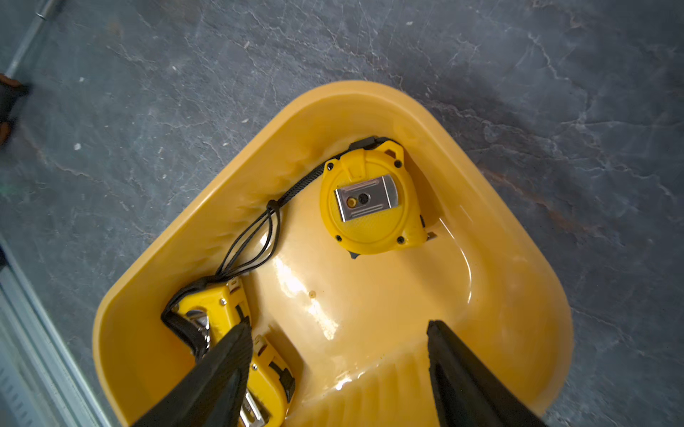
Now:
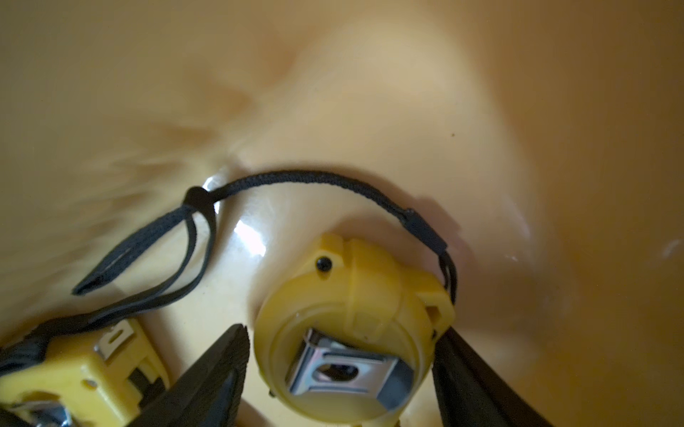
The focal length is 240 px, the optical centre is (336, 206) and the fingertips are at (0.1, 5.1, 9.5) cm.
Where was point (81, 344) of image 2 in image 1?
[219, 284]
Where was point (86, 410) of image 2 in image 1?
[216, 320]
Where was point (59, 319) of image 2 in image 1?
[208, 276]
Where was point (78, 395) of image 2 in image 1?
[215, 309]
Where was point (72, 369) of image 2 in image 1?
[216, 293]
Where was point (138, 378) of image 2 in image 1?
[239, 310]
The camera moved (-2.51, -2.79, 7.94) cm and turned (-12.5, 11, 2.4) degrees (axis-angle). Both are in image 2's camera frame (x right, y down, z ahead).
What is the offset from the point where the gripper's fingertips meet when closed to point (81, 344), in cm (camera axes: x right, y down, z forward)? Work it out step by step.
Match in image 1: (219, 284)
Lens distortion: small
Corrected for the turn = (219, 284) rotated by (12.5, -11, -2.4) degrees = (166, 241)
Shift in y = 241 - 344 = -103 px
Pixels from centre = 241 - 206 = 35 px
Depth = (focal length × move down - pixels from centre × move ahead) / shift = (240 × (-2.79) - 35 × 7.94) / (-103) = (-669.6 - 277.9) / (-103) = -947.5 / (-103) = 9.2 cm
Right of the camera ≈ -9.8 cm
Down from the camera ≈ 5.0 cm
Offset = (right, down, depth) - fingertips = (-9.8, 5.0, 9.2) - (0.1, 5.1, 9.5) = (-9.9, -0.1, -0.3) cm
Between the fingers? no
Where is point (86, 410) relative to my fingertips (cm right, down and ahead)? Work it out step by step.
Match in image 1: (216, 320)
Lens distortion: small
Corrected for the turn = (216, 320) rotated by (12.5, -11, -2.4) degrees = (169, 276)
Shift in y = 276 - 410 = -134 px
Pixels from centre = 276 - 206 = 70 px
Depth = (focal length × move down - pixels from centre × move ahead) / shift = (240 × (-2.79) - 70 × 7.94) / (-134) = (-669.6 - 555.8) / (-134) = -1225.4 / (-134) = 9.1 cm
Right of the camera ≈ -9.5 cm
Down from the camera ≈ 7.2 cm
Offset = (right, down, depth) - fingertips = (-9.5, 7.2, 9.1) - (0.1, 5.1, 9.5) = (-9.6, 2.1, -0.4) cm
Between the fingers? no
